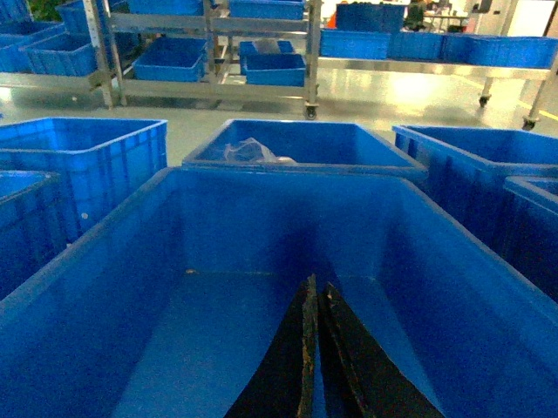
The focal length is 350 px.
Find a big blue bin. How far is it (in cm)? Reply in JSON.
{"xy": [152, 320], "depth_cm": 39.7}
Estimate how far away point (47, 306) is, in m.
0.212
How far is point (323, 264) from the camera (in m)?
0.512
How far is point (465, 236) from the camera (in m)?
0.307
